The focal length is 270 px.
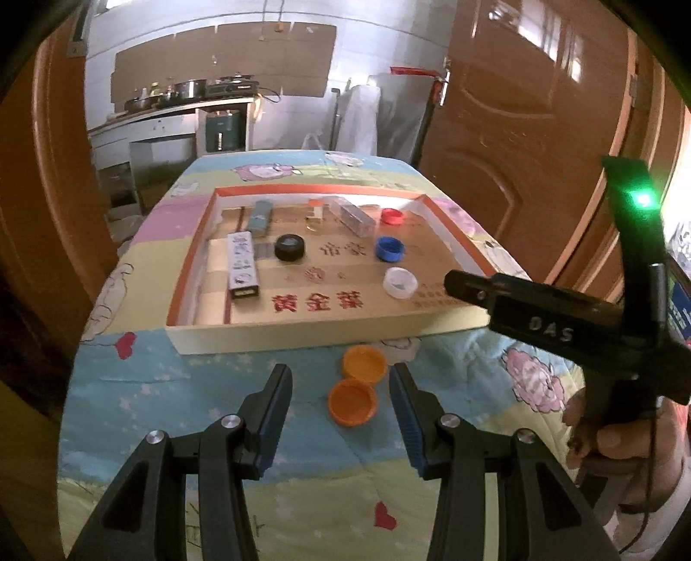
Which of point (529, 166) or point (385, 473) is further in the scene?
point (529, 166)

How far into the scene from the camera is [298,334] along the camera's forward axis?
0.175 metres

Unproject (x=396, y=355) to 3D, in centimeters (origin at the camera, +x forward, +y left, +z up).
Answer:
(19.6, -4.1, -4.1)

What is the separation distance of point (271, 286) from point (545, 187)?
26.51 inches

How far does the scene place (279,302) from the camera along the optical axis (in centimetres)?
21.4

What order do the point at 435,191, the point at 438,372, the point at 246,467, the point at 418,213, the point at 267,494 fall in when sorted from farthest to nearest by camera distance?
the point at 435,191, the point at 418,213, the point at 438,372, the point at 267,494, the point at 246,467

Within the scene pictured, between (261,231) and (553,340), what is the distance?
26.3 cm

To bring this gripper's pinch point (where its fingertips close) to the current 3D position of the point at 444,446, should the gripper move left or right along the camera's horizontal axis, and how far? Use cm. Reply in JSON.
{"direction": "right", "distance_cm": 3.2}

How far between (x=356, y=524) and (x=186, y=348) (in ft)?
0.515

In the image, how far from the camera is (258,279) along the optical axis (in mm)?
227

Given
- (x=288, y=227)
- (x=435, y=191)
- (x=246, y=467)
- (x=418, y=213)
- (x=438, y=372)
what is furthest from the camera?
(x=435, y=191)

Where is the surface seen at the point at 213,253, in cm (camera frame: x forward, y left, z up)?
(24.1, 12.9, 4.8)

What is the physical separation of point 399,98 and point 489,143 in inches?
41.69

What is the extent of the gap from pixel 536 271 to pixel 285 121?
6.384ft

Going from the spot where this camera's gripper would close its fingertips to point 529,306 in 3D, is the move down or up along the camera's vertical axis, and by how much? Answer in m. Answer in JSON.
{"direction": "up", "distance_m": 0.033}

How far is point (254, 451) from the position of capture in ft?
0.223

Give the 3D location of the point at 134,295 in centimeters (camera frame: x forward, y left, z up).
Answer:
(19.0, 19.3, 0.5)

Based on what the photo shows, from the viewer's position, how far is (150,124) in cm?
100.2

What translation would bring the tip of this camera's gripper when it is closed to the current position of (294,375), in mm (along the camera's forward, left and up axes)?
(43, 32, -16)

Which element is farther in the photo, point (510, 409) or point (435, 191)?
point (435, 191)

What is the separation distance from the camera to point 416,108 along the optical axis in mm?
1112

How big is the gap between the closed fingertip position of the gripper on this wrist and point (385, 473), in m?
0.074

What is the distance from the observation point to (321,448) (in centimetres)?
14.2

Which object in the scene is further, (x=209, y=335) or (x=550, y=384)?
(x=550, y=384)

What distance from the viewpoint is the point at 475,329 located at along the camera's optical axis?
22.7 cm

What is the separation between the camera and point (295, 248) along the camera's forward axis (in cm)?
24.4

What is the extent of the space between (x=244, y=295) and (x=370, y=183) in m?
0.348
